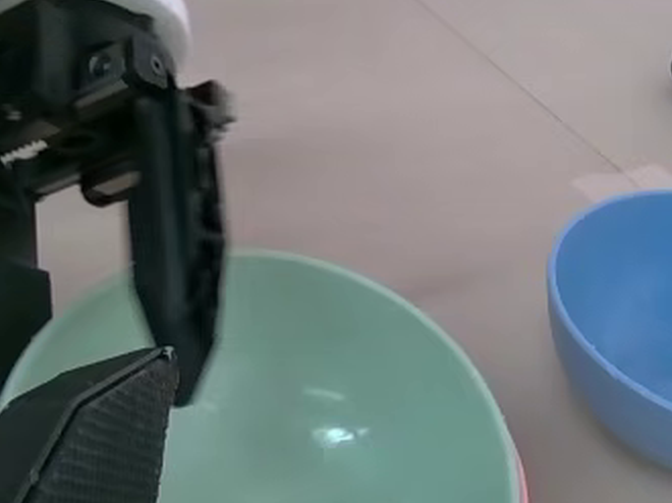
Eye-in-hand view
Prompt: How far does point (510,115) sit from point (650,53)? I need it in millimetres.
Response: 141 millimetres.

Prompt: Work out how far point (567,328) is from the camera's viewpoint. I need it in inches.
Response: 10.3 inches.

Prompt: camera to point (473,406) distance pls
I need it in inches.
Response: 9.7 inches.

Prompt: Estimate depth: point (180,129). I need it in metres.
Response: 0.202 metres.

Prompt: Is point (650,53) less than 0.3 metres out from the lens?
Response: No.

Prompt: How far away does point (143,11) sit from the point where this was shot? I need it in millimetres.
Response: 215 millimetres.

